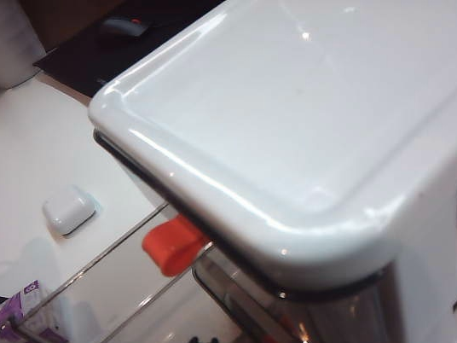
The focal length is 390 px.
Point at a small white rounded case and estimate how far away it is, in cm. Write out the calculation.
Location: (71, 211)
Edges: (48, 225), (87, 193)
Size in pixels = sqrt((87 - 48)**2 + (225 - 193)**2) = 50 px
Actual size ~ 4.7 cm
Distance = focal length * actual size / size in pixels = 390 * 4.7 / 50 = 36.7 cm
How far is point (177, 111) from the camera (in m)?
0.126
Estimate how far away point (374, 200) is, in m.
0.075
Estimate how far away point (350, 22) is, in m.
0.126
